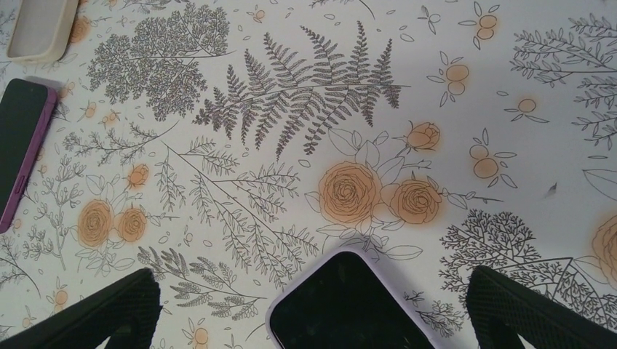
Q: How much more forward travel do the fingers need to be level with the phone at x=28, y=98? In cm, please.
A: 22.7 centimeters.
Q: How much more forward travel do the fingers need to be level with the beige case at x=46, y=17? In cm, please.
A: 29.6 centimeters.
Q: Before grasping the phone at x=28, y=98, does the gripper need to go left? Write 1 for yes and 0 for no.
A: 1
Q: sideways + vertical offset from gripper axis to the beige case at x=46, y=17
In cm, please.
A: 29.5 centimeters to the left, then 8.4 centimeters up.
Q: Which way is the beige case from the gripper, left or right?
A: Left.
